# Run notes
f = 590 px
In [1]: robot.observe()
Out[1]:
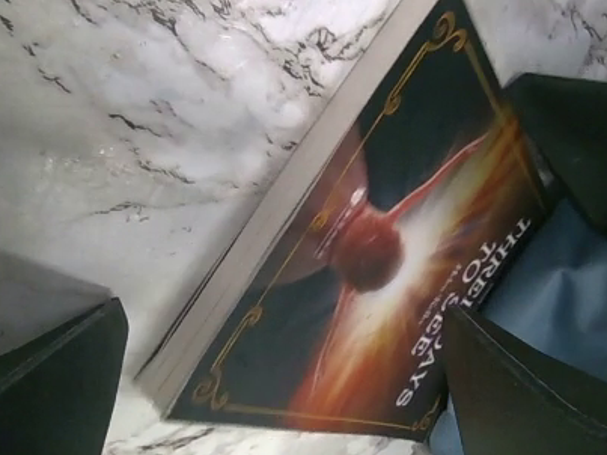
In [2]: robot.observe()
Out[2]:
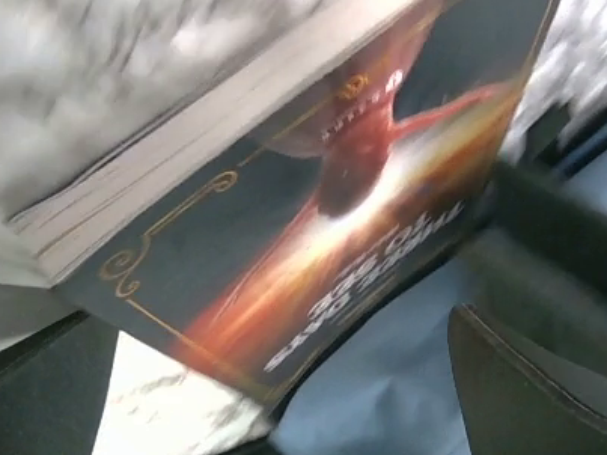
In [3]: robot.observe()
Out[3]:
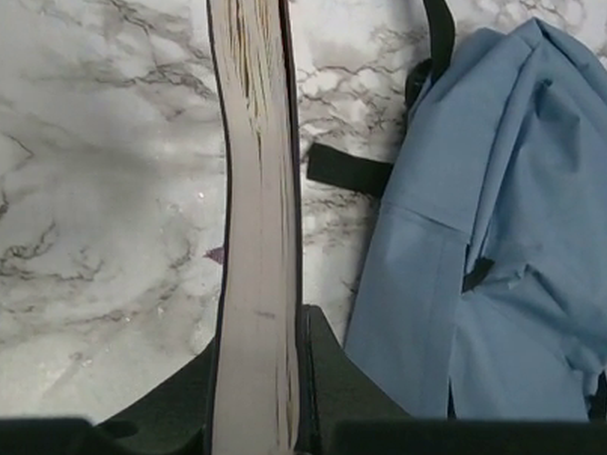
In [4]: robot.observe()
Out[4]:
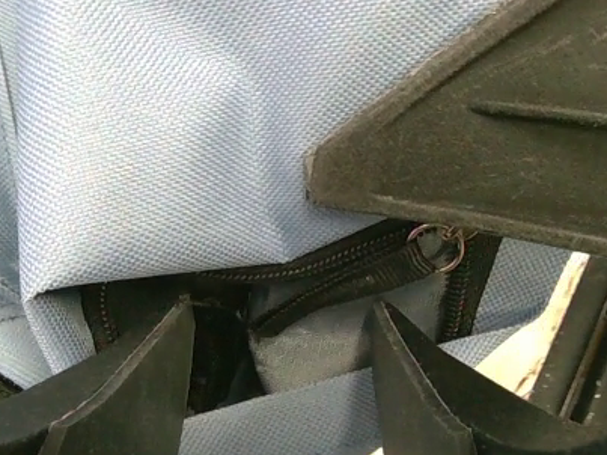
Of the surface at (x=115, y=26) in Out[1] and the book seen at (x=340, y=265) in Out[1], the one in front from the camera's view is the surface at (x=115, y=26) in Out[1].
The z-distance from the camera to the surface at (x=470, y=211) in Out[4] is 113 mm.
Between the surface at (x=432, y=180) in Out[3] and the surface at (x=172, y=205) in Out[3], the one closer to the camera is the surface at (x=172, y=205) in Out[3].
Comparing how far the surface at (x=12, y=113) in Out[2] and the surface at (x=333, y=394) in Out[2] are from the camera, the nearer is the surface at (x=12, y=113) in Out[2].
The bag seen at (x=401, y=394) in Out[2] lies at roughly 329 mm from the camera.
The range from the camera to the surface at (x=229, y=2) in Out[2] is 100 mm.
